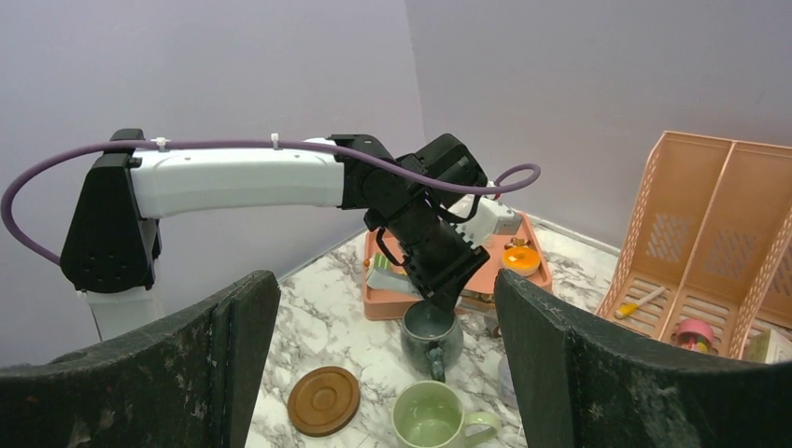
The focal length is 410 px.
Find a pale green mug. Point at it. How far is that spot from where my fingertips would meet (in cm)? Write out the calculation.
Where the fingertips would meet: at (383, 278), depth ≈ 14.9 cm
Pale green mug: at (430, 419), depth ≈ 53.6 cm
Forward = object depth − fingertip depth = 53.6 − 14.9 = 38.7 cm
Right of the fingertips ≈ 4.8 cm
Down from the fingertips ≈ 23.7 cm
Distance = √(forward² + right² + down²) = √(38.7² + 4.8² + 23.7²) = 45.6 cm
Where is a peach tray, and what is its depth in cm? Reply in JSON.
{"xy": [386, 303], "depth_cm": 70.9}
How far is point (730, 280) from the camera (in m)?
0.615
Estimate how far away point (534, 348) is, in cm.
10.5
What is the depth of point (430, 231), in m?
0.460
